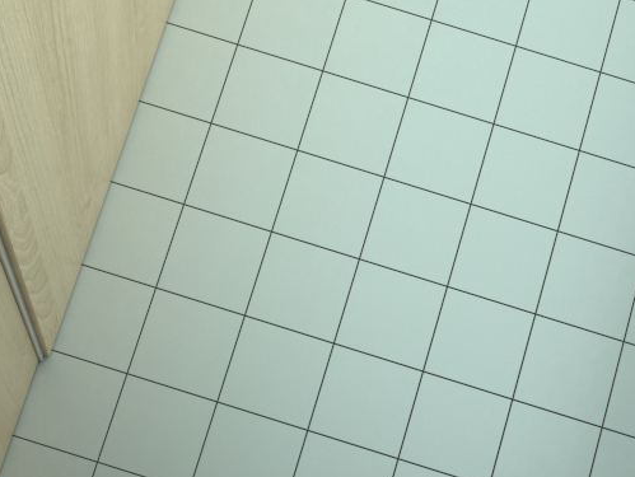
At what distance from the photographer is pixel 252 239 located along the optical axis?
12.7ft

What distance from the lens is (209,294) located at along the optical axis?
379 cm

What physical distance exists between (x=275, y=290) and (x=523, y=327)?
2.88 feet

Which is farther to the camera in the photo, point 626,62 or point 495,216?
point 626,62

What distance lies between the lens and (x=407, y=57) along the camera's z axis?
13.9 ft

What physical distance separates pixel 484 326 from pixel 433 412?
36 centimetres

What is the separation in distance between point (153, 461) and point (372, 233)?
3.69 feet

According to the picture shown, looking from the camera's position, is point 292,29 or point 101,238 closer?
point 101,238

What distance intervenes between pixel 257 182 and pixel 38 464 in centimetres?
127

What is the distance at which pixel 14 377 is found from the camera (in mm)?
3283

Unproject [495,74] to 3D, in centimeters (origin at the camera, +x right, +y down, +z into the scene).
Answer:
(63, -57, 426)

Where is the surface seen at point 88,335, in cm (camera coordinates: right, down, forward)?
(-78, 32, 367)

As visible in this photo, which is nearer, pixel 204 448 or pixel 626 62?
pixel 204 448

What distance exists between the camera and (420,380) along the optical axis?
149 inches

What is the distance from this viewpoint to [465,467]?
3682mm

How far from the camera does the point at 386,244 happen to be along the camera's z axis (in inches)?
155

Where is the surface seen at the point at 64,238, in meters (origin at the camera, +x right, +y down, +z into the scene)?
(-0.77, 0.00, 3.33)

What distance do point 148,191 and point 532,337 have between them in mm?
1440

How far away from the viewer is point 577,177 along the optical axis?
163 inches

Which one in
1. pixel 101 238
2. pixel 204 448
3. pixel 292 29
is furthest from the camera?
pixel 292 29

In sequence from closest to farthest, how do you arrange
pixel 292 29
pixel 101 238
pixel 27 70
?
pixel 27 70 → pixel 101 238 → pixel 292 29

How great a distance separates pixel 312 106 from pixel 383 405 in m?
1.12

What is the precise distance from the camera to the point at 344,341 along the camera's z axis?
3.79 m
